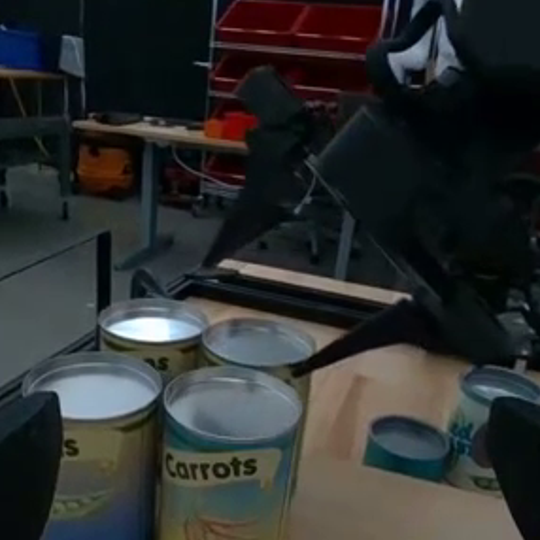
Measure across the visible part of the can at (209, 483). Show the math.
Physical span ≈ 6.2 cm
Opposite edges: (163, 476), (288, 495)
Apparent span = sqrt((288 - 163)^2 + (495 - 476)^2) = 126 px
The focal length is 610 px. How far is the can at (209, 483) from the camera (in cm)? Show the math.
Depth = focal length * physical span / apparent span = 610 * 6.2 / 126 = 30.0 cm
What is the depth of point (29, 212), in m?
4.435
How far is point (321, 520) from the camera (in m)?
0.372
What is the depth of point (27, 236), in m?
3.908
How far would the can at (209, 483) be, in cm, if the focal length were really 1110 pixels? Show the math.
Depth = focal length * physical span / apparent span = 1110 * 6.2 / 126 = 54.6 cm
